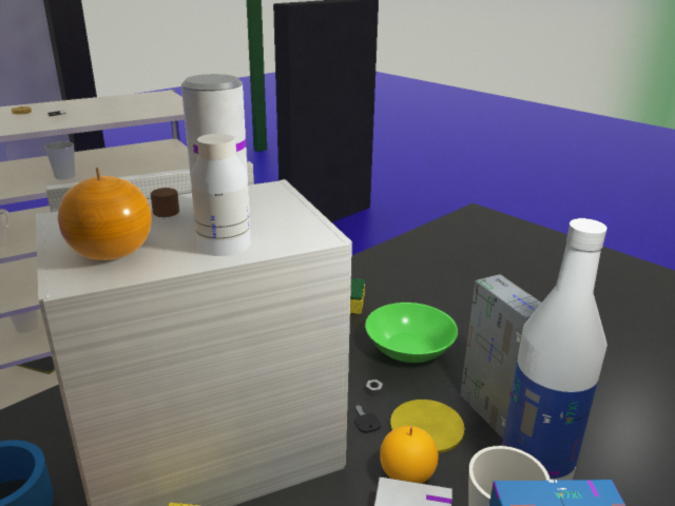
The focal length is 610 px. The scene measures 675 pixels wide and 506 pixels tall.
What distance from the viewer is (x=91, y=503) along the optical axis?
0.553 meters

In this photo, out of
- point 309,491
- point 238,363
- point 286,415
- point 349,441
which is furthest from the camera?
point 349,441

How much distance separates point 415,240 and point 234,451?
2.248ft

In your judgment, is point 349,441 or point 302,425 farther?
point 349,441

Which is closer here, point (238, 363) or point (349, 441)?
point (238, 363)

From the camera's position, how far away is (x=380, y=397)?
30.73 inches

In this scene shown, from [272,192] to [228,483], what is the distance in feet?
0.994

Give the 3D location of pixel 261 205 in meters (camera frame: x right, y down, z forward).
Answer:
(-0.079, -0.049, 0.631)

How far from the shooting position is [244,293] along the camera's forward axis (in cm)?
52.7

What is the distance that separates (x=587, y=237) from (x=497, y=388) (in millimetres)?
256

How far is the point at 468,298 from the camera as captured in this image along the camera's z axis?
39.48 inches

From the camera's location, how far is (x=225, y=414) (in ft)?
1.882

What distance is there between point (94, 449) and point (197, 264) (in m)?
0.187

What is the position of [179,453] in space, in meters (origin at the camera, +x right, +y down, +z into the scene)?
(-0.147, 0.187, 0.571)

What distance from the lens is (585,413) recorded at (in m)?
0.586

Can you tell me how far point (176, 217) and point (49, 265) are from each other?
130 mm

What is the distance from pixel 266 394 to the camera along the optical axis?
58.4 cm

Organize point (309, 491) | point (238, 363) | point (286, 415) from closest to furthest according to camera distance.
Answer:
point (238, 363) → point (286, 415) → point (309, 491)

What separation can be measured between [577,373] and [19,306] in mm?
1458

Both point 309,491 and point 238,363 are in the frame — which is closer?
point 238,363

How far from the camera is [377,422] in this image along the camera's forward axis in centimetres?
73.6

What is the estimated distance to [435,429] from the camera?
0.725 m

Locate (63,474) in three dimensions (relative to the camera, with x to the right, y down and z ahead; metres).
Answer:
(-0.296, 0.240, 0.661)
